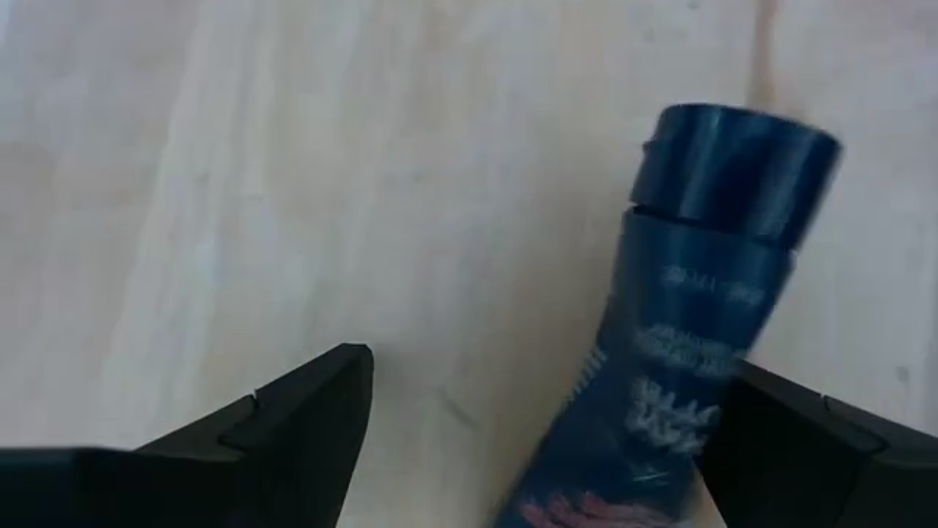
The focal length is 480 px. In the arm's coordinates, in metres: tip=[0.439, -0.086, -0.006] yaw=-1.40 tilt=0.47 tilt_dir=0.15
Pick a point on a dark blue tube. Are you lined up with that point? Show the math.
Dark blue tube: at (689, 307)
Spot straight below the gripper: (516, 351)
Offset right in the picture ≈ 0.022 m
Offset up in the picture ≈ 0.008 m
Picture right, in the arm's axes = (cos(yaw), sin(yaw)) = (cos(-1.40), sin(-1.40)) = (0.170, -0.985)
Picture up, in the arm's axes = (-sin(yaw), cos(yaw)) = (0.985, 0.170)
Move = offset right * picture right + offset up * picture up = 0.022 * (0.170, -0.985) + 0.008 * (0.985, 0.170) = (0.012, -0.020) m
Goal = tip + move = (0.439, -0.086) + (0.012, -0.020) = (0.451, -0.106) m
Distance to move = sqrt(0.012^2 + (-0.020)^2) = 0.023 m
Lined up (within 0.02 m)? 0.023 >= 0.02, so no
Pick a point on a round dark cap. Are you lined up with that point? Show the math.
Round dark cap: at (740, 167)
Spot straight below the gripper: (516, 351)
Offset right in the picture ≈ 0.027 m
Offset up in the picture ≈ 0.028 m
Picture right, in the arm's axes = (cos(yaw), sin(yaw)) = (cos(-1.40), sin(-1.40)) = (0.170, -0.985)
Picture up, in the arm's axes = (-sin(yaw), cos(yaw)) = (0.985, 0.170)
Move = offset right * picture right + offset up * picture up = 0.027 * (0.170, -0.985) + 0.028 * (0.985, 0.170) = (0.032, -0.022) m
Goal = tip + move = (0.439, -0.086) + (0.032, -0.022) = (0.471, -0.108) m
Distance to move = sqrt(0.032^2 + (-0.022)^2) = 0.039 m
Lined up (within 0.02 m)? 0.039 >= 0.02, so no
